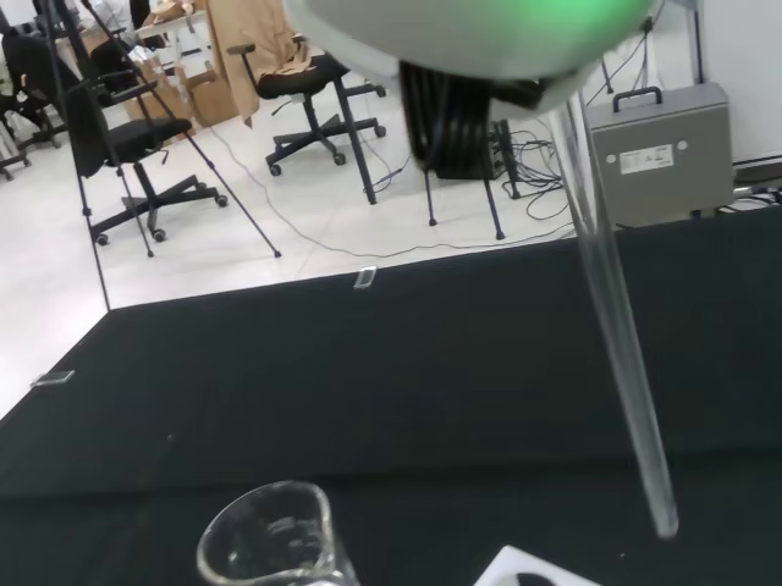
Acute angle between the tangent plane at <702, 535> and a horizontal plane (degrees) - 0°
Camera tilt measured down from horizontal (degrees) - 26°
